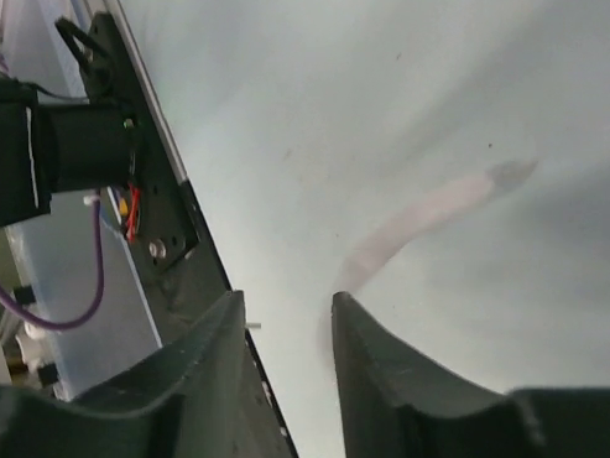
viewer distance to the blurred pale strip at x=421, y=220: 19.7 cm
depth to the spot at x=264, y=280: 28.2 cm
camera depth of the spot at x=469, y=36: 17.1 cm
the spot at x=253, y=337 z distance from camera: 30.1 cm
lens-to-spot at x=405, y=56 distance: 19.1 cm
